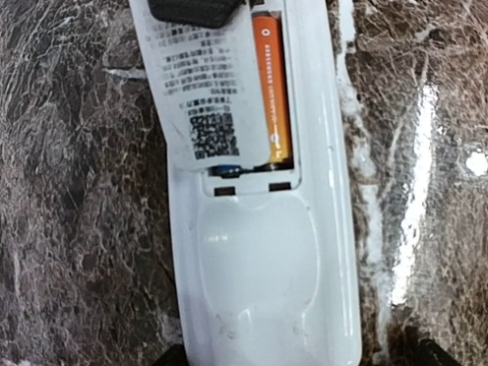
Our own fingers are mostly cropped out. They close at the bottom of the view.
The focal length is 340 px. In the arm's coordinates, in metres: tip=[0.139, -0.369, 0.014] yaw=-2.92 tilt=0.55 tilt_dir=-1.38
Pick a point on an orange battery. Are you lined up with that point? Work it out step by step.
Orange battery: at (268, 27)
Going straight down, the gripper lands at: (303, 362)
Error right in the image ≈ -0.008 m
Error up in the image ≈ 0.095 m
Image right, in the arm's axes = (cos(yaw), sin(yaw)) = (cos(-2.92), sin(-2.92)) = (-0.976, -0.220)
Image up, in the arm's axes = (-sin(yaw), cos(yaw)) = (0.220, -0.976)
Move = error right * image right + error up * image up = -0.008 * (-0.976, -0.220) + 0.095 * (0.220, -0.976) = (0.029, -0.091) m
Target = tip + move = (0.139, -0.369) + (0.029, -0.091) = (0.168, -0.460) m
Length of the move = sqrt(0.029^2 + (-0.091)^2) = 0.096 m
Lined up (within 0.02 m)? 0.096 >= 0.02, so no
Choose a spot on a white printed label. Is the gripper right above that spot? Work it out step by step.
White printed label: at (202, 71)
Going straight down, the gripper lands at: (303, 362)
Error right in the image ≈ -0.020 m
Error up in the image ≈ 0.071 m
Image right, in the arm's axes = (cos(yaw), sin(yaw)) = (cos(-2.92), sin(-2.92)) = (-0.976, -0.220)
Image up, in the arm's axes = (-sin(yaw), cos(yaw)) = (0.220, -0.976)
Move = error right * image right + error up * image up = -0.020 * (-0.976, -0.220) + 0.071 * (0.220, -0.976) = (0.035, -0.065) m
Target = tip + move = (0.139, -0.369) + (0.035, -0.065) = (0.174, -0.434) m
Length of the move = sqrt(0.035^2 + (-0.065)^2) = 0.074 m
Lined up (within 0.02 m)? 0.074 >= 0.02, so no
